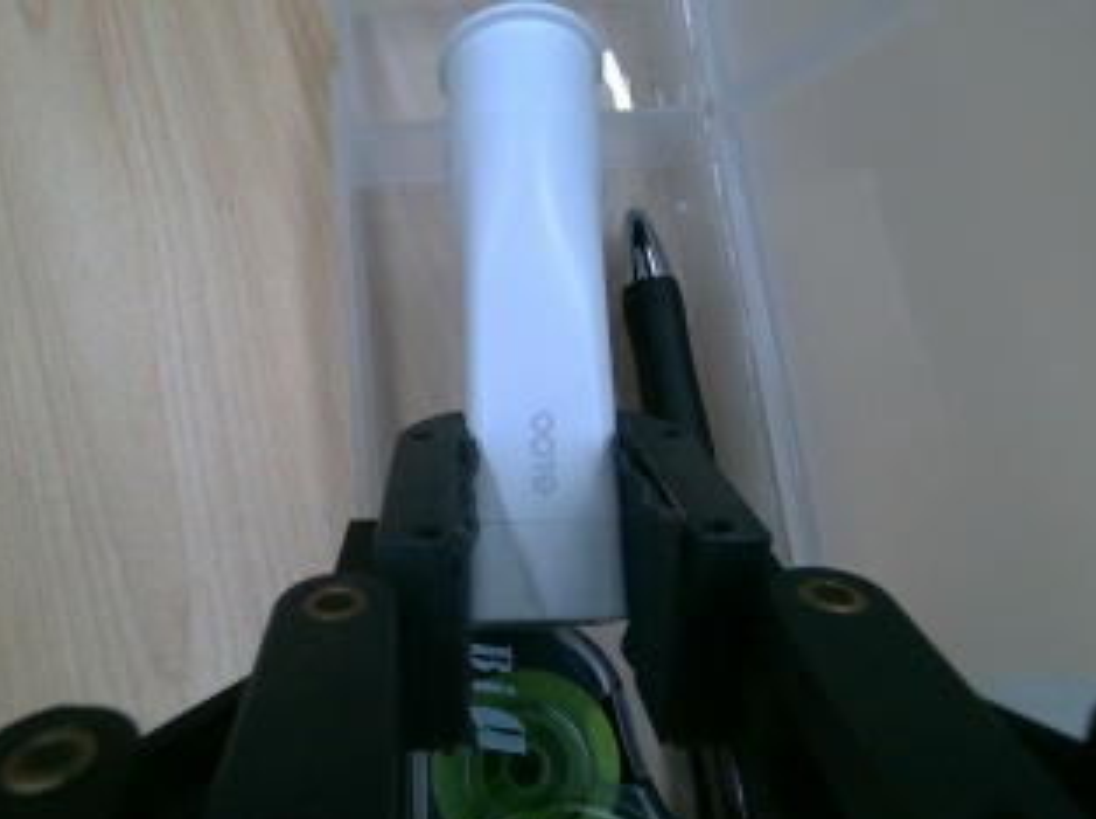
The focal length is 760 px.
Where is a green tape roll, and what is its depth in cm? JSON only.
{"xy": [505, 764], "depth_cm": 12.3}
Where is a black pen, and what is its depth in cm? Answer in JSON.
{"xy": [663, 330], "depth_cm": 14.5}
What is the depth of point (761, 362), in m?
0.157
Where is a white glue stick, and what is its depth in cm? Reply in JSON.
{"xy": [530, 264], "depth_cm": 10.5}
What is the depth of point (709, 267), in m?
0.160
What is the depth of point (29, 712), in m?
0.137
